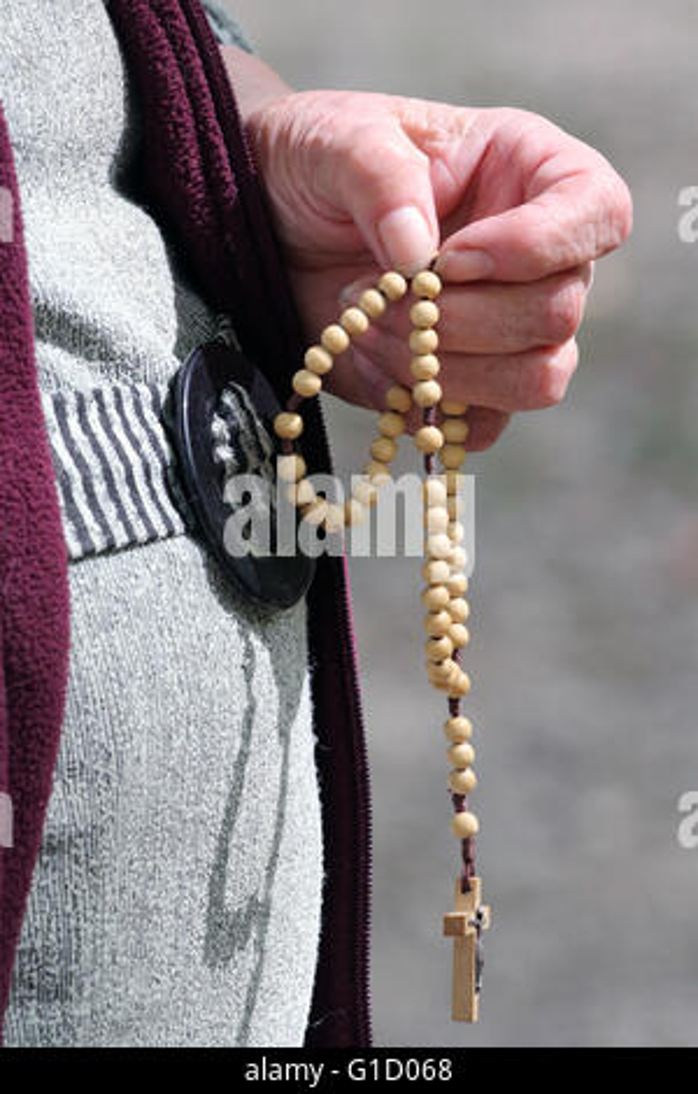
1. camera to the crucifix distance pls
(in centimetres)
roughly 68 cm
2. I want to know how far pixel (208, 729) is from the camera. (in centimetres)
roughly 62 cm
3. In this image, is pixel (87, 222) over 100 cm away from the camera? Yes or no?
no
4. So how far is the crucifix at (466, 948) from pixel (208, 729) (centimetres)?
roughly 11 cm
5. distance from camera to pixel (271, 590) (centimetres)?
roughly 65 cm
